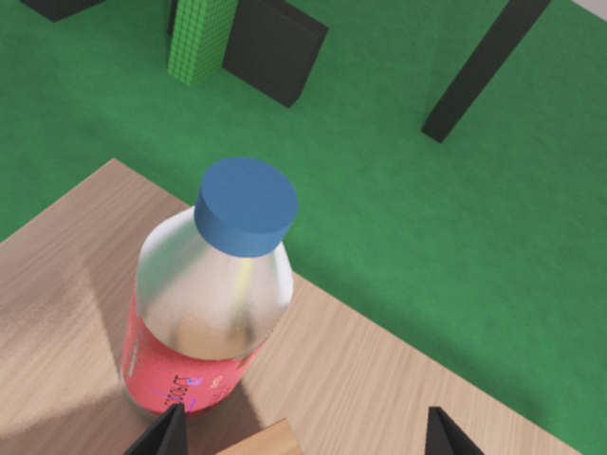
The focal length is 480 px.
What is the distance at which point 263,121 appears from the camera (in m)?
1.58

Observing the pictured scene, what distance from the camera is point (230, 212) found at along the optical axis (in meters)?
0.14

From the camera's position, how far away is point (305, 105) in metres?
1.72

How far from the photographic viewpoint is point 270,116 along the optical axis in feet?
5.30

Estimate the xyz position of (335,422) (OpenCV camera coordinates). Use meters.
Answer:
(0.018, 0.108, 0.265)

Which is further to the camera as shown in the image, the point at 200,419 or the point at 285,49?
the point at 285,49

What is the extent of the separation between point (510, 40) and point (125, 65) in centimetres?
123.3

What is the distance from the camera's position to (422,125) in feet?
6.28

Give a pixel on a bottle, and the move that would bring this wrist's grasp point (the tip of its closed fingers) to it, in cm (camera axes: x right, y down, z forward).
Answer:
(209, 291), offset (-3.1, -3.6, 1.9)

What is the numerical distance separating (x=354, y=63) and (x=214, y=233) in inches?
79.47

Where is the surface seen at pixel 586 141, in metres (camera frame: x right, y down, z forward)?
(1.385, -0.420, 2.347)

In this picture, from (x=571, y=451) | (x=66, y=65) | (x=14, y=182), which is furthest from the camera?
(x=66, y=65)

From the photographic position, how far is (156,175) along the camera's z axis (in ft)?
4.25

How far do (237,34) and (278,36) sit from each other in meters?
0.15

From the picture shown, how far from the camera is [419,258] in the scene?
1.46m

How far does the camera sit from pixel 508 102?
230.5 centimetres

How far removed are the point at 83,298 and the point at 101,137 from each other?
116.9 cm
